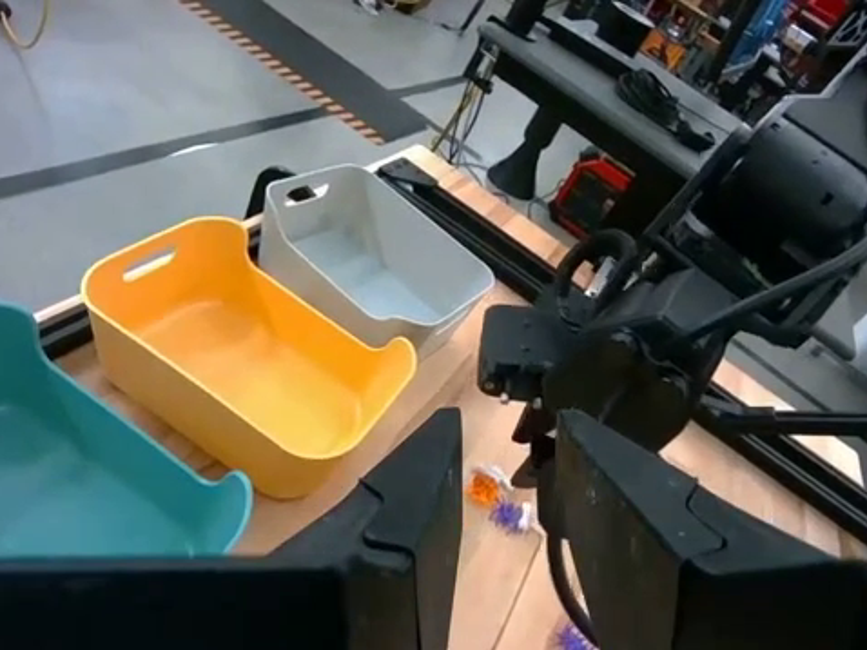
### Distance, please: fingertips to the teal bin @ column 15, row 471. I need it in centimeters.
The gap is 35.9 centimeters.

